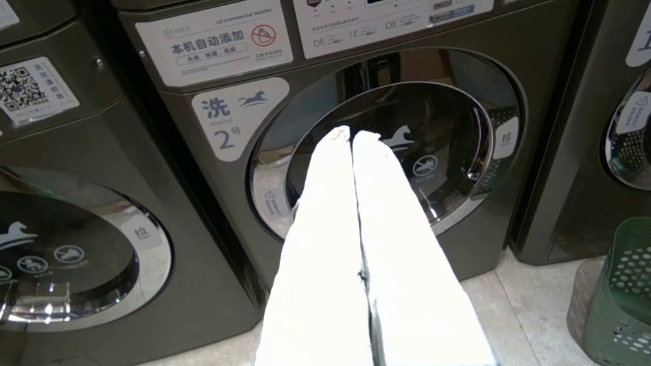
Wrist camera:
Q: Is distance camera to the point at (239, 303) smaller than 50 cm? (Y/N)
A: N
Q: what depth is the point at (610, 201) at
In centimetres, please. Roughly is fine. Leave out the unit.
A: 109
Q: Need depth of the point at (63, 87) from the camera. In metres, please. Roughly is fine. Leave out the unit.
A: 0.61
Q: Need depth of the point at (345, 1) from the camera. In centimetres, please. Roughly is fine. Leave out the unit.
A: 59
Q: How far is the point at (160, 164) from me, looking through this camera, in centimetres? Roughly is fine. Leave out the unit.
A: 78
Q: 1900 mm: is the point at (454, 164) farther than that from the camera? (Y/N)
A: N
